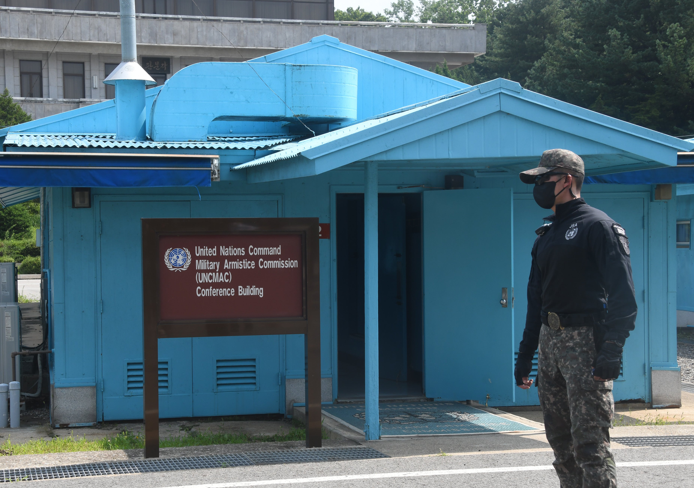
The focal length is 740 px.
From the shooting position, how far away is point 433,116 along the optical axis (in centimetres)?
663

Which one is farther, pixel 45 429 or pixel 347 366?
pixel 347 366

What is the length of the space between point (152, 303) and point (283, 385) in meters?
2.79

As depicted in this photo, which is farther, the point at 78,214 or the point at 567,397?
the point at 78,214

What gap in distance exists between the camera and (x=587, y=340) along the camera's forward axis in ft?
12.9

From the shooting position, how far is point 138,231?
8346mm

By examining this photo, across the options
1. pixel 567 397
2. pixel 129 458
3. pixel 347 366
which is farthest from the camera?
pixel 347 366

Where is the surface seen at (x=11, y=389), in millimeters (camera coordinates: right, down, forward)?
(-3718, 1615, 8128)

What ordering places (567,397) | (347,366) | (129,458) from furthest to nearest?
1. (347,366)
2. (129,458)
3. (567,397)

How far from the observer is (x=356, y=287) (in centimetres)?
1279

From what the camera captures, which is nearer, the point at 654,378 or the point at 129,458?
the point at 129,458

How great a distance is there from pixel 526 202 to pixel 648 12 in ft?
69.3

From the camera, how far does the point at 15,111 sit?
34.8m

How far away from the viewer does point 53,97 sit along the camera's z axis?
39034 millimetres

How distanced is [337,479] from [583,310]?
235 cm

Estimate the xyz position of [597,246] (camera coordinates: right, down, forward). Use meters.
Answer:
(1.34, 0.01, 3.95)

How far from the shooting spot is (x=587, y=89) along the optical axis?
2836 centimetres

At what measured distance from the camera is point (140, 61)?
39789 mm

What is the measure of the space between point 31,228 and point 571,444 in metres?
33.2

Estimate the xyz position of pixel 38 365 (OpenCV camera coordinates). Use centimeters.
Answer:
(-408, 161, 971)

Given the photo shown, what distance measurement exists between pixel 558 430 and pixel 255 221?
11.1 ft

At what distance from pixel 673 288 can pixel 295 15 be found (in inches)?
1450

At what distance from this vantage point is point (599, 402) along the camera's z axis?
12.6 ft
